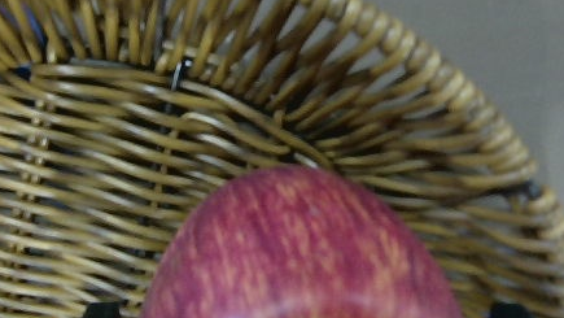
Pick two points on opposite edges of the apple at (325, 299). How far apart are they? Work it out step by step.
True span ≈ 6.2 cm
Endpoints: (145, 299), (454, 299)
Span in the image = 454 - 145 = 309 px
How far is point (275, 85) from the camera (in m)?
0.16
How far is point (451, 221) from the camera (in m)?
0.16
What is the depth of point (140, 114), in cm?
16.3
